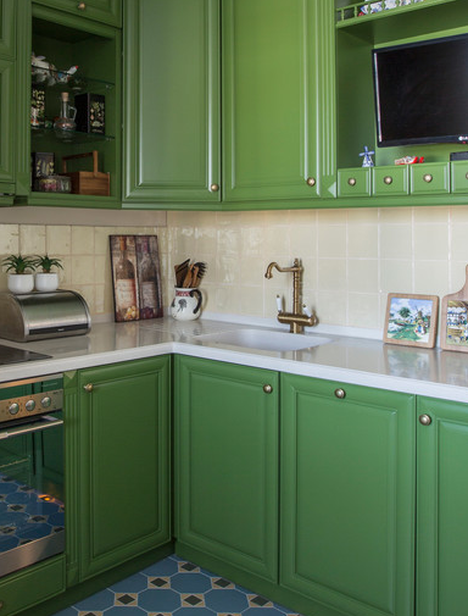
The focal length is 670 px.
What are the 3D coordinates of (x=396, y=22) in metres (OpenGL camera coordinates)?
(0.62, 1.10, -2.53)

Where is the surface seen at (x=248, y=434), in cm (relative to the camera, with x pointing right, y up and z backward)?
(4, -43, -242)

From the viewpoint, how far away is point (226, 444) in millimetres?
2497

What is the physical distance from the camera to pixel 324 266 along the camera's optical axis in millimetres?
2855

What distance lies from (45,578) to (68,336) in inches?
33.8

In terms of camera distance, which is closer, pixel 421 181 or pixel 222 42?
pixel 421 181

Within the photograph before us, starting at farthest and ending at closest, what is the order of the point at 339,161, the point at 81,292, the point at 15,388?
the point at 81,292 > the point at 339,161 > the point at 15,388

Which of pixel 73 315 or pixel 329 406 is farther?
pixel 73 315

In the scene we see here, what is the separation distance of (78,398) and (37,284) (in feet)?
2.08

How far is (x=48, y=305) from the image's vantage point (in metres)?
2.58

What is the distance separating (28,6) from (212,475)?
188 centimetres

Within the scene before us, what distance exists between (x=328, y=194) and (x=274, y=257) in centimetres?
58

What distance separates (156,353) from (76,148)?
1.00m

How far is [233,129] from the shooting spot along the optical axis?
2.77m

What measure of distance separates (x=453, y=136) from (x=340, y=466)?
3.77 feet

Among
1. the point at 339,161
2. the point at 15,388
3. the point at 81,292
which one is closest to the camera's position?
the point at 15,388

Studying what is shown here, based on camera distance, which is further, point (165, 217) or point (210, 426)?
point (165, 217)

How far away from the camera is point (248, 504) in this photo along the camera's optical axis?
2466 millimetres

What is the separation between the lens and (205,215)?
326 cm

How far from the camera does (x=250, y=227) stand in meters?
3.09

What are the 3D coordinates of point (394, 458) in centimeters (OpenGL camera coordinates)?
(46, -43, -208)

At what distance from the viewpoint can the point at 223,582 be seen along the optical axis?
2.61 metres

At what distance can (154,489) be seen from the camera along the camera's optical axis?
103 inches
